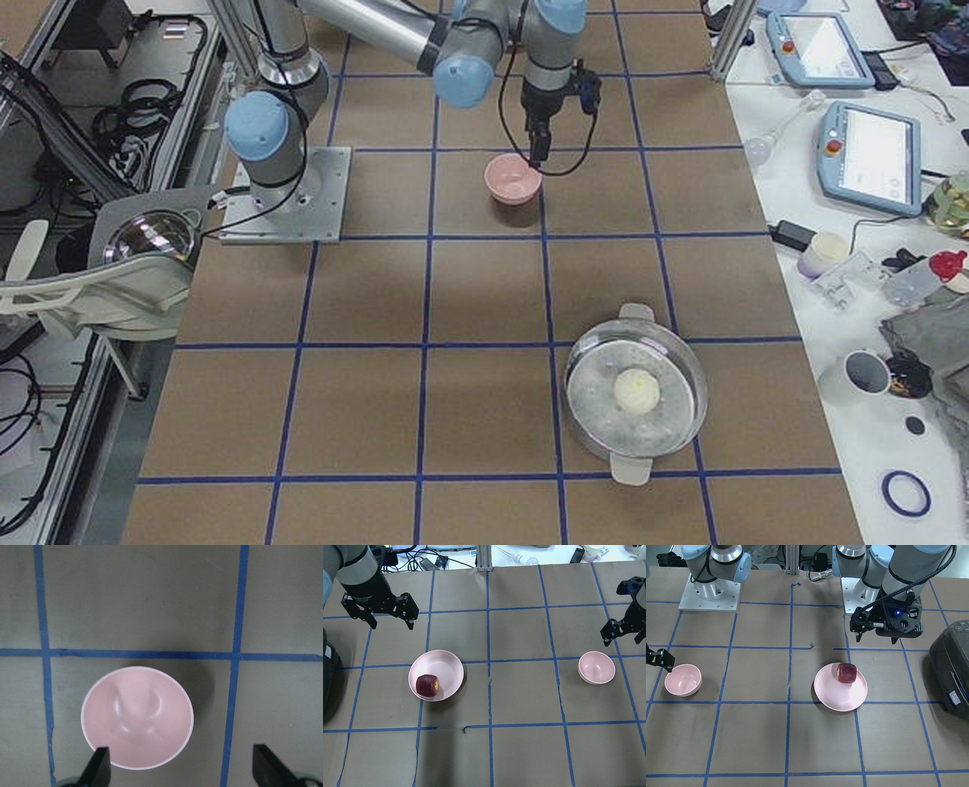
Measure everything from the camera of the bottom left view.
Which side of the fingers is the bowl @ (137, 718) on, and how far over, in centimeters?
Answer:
Best guess: 4.6 centimeters to the left.
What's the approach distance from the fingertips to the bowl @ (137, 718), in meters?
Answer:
0.143 meters ahead.
